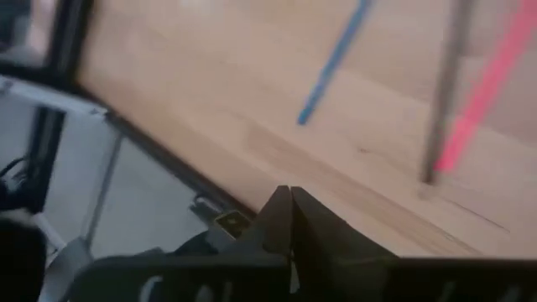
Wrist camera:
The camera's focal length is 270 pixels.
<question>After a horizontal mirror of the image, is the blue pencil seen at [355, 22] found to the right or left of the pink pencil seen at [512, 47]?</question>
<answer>right</answer>
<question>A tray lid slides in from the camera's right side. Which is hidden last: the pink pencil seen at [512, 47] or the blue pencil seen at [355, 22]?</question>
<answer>the blue pencil</answer>
